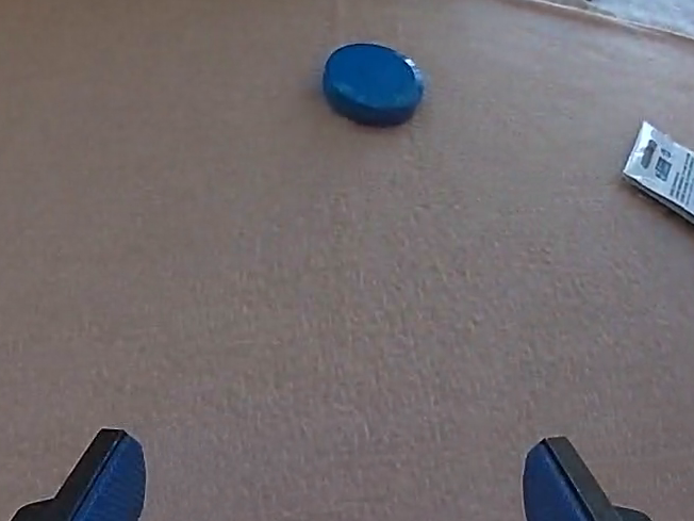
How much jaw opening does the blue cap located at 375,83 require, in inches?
approx. 2.0in
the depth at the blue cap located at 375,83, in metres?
approx. 0.307m
